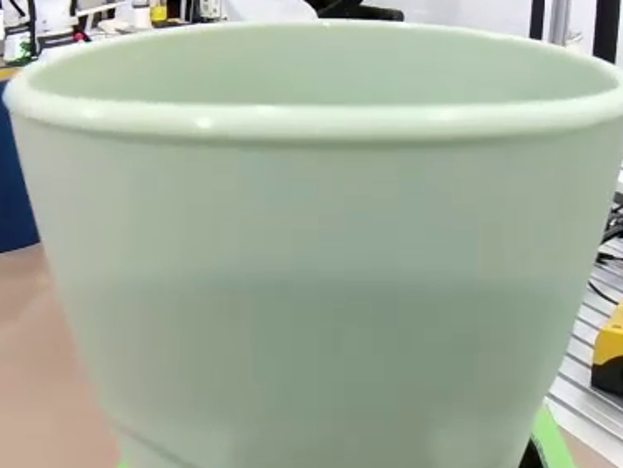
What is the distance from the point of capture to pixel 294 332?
6.0cm

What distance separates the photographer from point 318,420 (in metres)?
0.07

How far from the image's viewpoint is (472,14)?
2783 millimetres

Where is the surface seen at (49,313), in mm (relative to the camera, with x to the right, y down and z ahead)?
(-147, 43, 314)

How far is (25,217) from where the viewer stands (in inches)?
14.89

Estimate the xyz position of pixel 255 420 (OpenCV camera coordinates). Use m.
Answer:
(-0.007, 0.021, 0.067)

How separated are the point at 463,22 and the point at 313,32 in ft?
9.90

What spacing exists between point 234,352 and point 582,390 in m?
0.47

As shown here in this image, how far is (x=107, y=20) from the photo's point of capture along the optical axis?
257.0cm

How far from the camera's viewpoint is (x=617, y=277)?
2.000ft

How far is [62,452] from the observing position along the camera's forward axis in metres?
0.22

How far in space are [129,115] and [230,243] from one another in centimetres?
1.5

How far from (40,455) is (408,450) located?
202 millimetres

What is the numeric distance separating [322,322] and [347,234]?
0.034 ft

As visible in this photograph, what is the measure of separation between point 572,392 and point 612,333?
60 millimetres

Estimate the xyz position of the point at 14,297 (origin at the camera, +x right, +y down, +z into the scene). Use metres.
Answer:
(-0.177, 0.036, 0.328)

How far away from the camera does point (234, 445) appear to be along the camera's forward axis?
70 mm

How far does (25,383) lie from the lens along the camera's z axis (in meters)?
0.26
